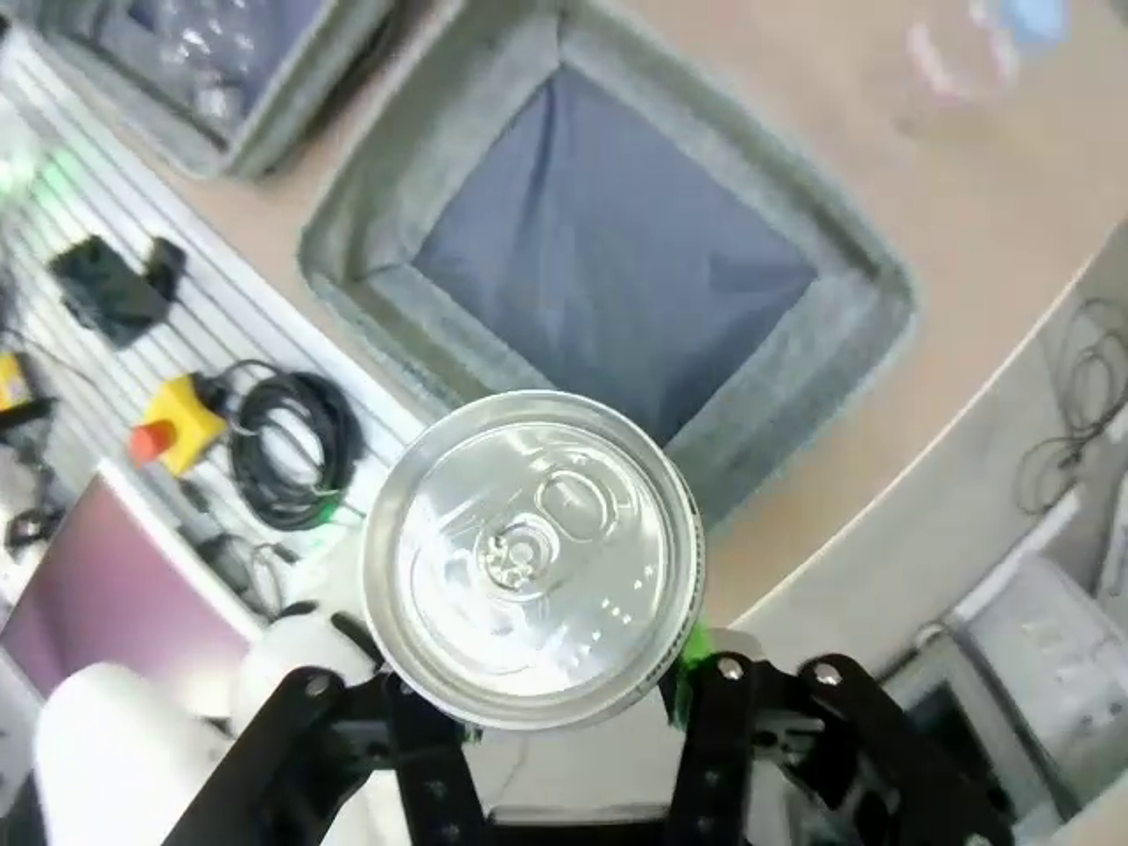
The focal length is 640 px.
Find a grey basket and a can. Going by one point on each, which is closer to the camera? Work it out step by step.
Grey basket: at (96, 36), depth ~ 36.0 cm
Can: at (534, 556), depth ~ 10.8 cm
Depths: 10.8 < 36.0
Answer: can
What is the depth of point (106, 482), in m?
0.61
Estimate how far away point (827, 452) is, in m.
0.40
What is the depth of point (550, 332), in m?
0.40
